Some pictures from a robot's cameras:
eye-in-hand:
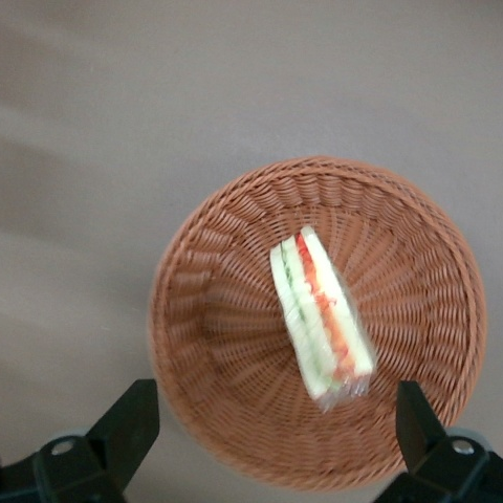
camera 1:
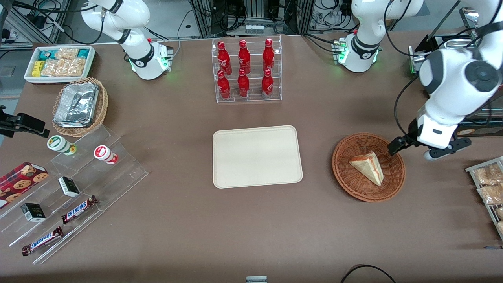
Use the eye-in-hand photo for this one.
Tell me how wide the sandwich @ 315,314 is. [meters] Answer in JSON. {"answer_m": 0.053}
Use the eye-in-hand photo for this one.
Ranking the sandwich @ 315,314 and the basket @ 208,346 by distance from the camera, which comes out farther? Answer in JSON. {"answer": "basket"}
